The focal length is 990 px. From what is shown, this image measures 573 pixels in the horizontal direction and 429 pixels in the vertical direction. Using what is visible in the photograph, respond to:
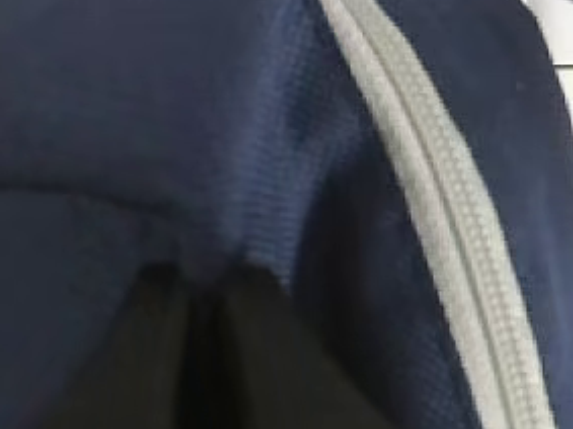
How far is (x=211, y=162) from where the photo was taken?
4.64 inches

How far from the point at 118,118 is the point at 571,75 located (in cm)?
69.2

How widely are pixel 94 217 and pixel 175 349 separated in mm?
32

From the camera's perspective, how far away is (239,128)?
4.67 inches

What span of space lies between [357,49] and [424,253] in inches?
1.04

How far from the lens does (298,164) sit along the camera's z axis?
124 millimetres

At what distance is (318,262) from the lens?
0.125 meters

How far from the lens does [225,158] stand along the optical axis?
0.386 ft

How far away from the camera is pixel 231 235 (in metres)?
0.117

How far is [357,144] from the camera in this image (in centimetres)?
12.5

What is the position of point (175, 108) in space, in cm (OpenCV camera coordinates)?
(-1.4, -1.3, 12.1)

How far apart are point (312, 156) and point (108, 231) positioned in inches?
1.06

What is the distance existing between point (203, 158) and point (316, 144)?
0.051 feet

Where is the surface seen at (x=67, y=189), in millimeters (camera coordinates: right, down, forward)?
(-27, -3, 123)

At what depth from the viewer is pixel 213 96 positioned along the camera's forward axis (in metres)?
0.120

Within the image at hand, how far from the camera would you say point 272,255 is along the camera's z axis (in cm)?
12.0

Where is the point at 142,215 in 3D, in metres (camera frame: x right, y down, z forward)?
(-0.017, 0.000, 0.120)
